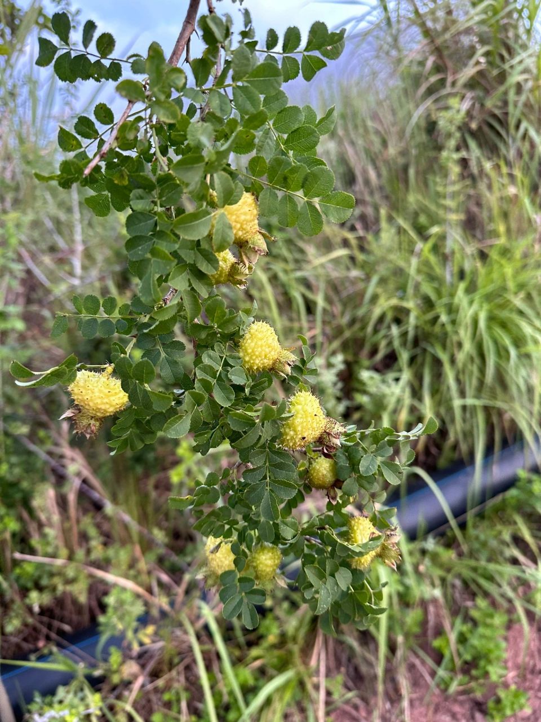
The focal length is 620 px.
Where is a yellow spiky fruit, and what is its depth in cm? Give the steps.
Location: (98, 393)
Opposite edges: (71, 383), (125, 404)
Span in pixels = √((125 - 71)² + (404 - 383)²) = 58 px
True span ≈ 3.5 cm
Distance = focal length × true span / span in pixels = 620 × 3.5 / 58 = 37.4 cm
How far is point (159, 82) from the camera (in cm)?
30.9
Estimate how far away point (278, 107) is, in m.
0.360
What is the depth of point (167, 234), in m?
0.322
